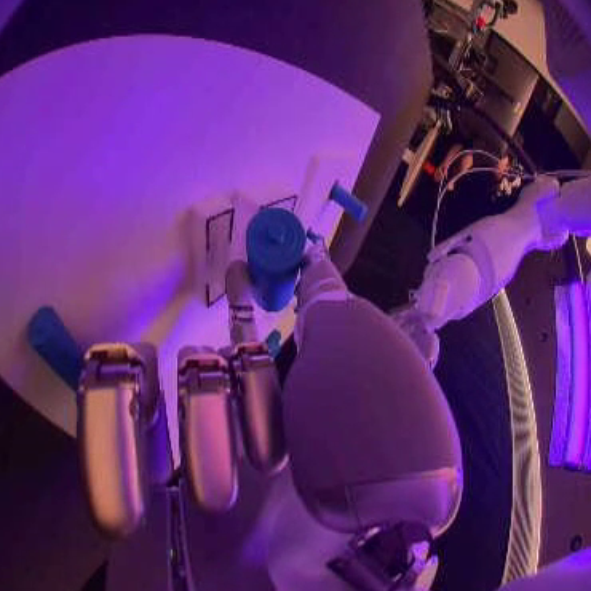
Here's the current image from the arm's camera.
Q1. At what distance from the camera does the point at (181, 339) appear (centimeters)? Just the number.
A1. 14.4

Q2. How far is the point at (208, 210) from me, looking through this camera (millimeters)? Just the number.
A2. 103

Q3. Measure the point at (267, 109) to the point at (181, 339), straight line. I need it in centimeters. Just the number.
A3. 13.5

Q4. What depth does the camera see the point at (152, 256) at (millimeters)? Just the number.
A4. 93

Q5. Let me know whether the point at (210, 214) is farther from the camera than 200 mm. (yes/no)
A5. No.

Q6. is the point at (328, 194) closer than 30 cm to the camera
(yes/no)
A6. Yes.

